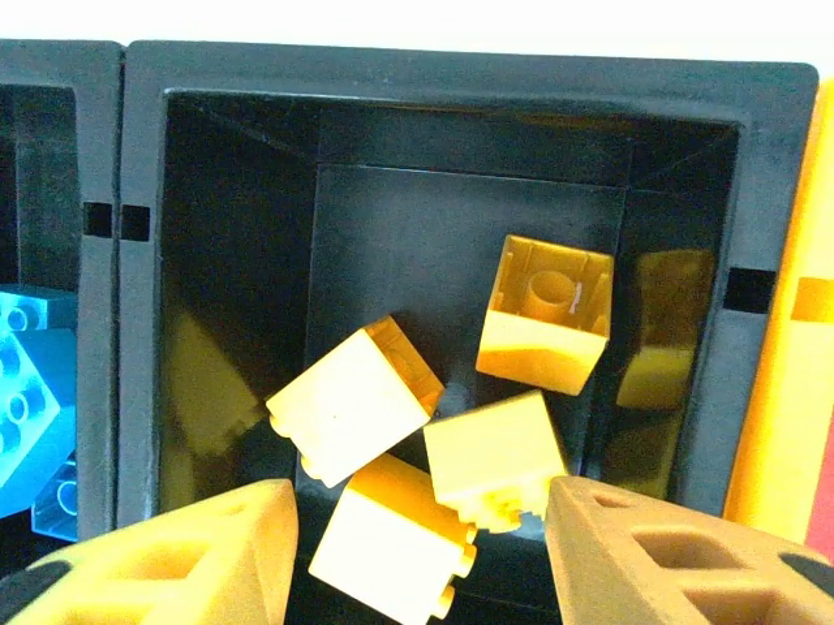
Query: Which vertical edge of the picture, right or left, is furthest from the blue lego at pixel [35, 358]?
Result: right
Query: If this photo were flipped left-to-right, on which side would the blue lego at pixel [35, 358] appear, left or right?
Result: right
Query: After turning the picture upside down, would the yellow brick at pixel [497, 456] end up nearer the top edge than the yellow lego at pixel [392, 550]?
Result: no
